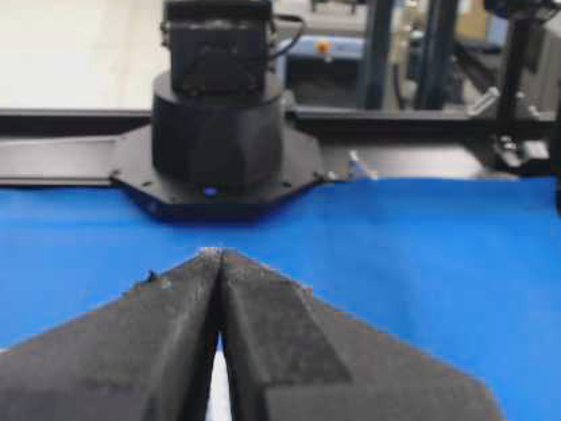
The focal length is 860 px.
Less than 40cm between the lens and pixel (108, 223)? No.
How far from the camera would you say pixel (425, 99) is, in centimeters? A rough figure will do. About 140cm.
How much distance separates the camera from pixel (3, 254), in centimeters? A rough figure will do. About 69cm.
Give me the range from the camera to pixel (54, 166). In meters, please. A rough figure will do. About 0.84m.
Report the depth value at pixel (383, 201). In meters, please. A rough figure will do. About 0.79m.
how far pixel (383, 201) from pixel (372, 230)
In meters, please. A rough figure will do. About 0.04m.
